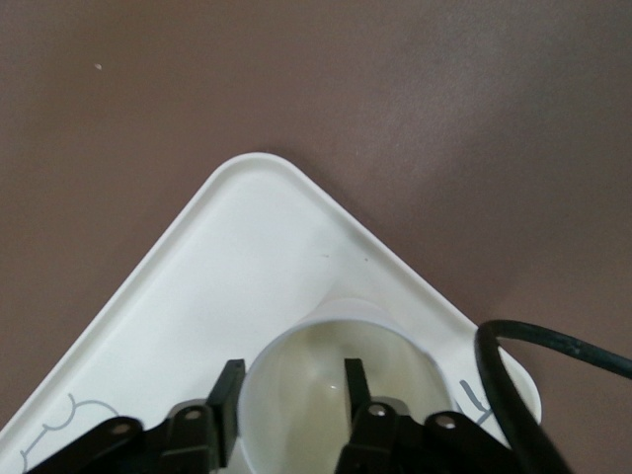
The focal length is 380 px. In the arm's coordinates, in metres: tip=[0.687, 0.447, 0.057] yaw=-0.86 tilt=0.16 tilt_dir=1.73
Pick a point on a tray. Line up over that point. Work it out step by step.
Tray: at (262, 247)
Where the gripper would land: (310, 342)
Gap right in the image ~ -0.028 m
Gap up in the image ~ 0.053 m
Image right, in the arm's axes = (cos(yaw), sin(yaw)) = (cos(-0.86), sin(-0.86)) = (0.652, -0.758)
Image up, in the arm's axes = (-sin(yaw), cos(yaw)) = (0.758, 0.652)
Move = gap right * image right + gap up * image up = -0.028 * (0.652, -0.758) + 0.053 * (0.758, 0.652) = (0.022, 0.056) m
Target = tip + move = (0.687, 0.447) + (0.022, 0.056) = (0.709, 0.503) m
Length of the move = sqrt(0.022**2 + 0.056**2) = 0.060 m
Lined up before the move (within 0.02 m)? 0.060 >= 0.02, so no
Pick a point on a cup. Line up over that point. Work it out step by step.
Cup: at (292, 415)
Where the gripper would land: (310, 342)
Gap right in the image ~ -0.004 m
Gap up in the image ~ -0.027 m
Image right, in the arm's axes = (cos(yaw), sin(yaw)) = (cos(-0.86), sin(-0.86)) = (0.652, -0.758)
Image up, in the arm's axes = (-sin(yaw), cos(yaw)) = (0.758, 0.652)
Move = gap right * image right + gap up * image up = -0.004 * (0.652, -0.758) + (-0.027) * (0.758, 0.652) = (-0.023, -0.015) m
Target = tip + move = (0.687, 0.447) + (-0.023, -0.015) = (0.664, 0.432) m
Length of the move = sqrt((-0.023)**2 + (-0.015)**2) = 0.027 m
Lined up before the move (within 0.02 m)? 0.027 >= 0.02, so no
